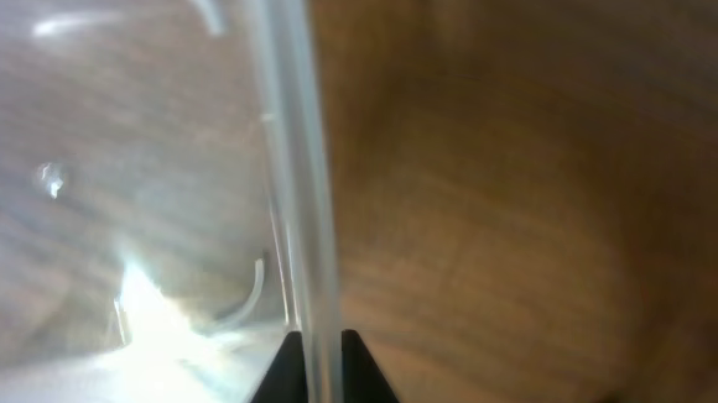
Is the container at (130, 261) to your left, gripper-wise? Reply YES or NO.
YES

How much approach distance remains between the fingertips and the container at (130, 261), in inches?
2.8 in

